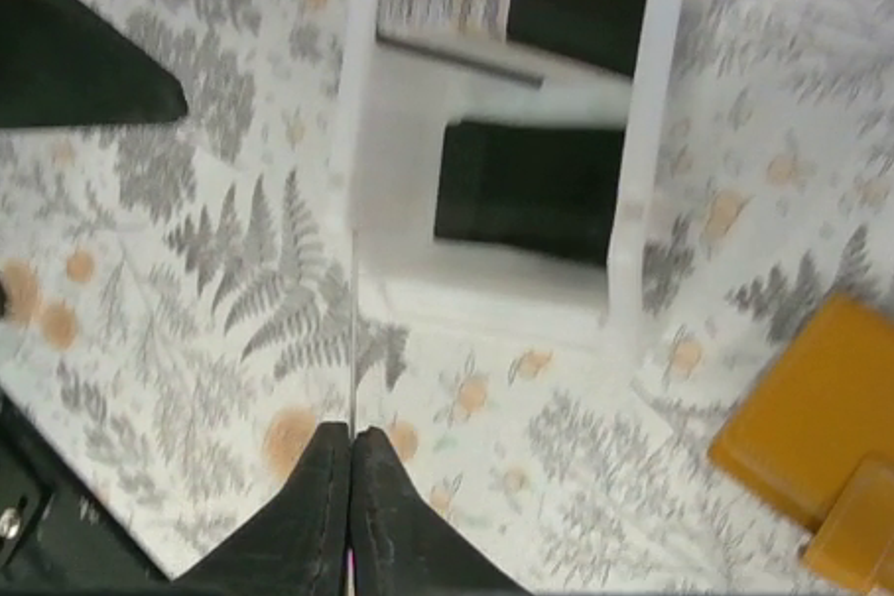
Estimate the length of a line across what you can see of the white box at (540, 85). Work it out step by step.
True span ≈ 11.8 cm
Edge pixels: (344, 59), (664, 102)
Apparent span = √((664 - 344)² + (102 - 59)²) = 323 px
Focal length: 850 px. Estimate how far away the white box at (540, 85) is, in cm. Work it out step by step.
Distance = focal length × true span / apparent span = 850 × 11.8 / 323 = 31.1 cm
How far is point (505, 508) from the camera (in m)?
0.384
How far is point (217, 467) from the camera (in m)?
0.455
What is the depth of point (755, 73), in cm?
32.9
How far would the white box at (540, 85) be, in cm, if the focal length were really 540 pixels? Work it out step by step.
Distance = focal length × true span / apparent span = 540 × 11.8 / 323 = 19.7 cm
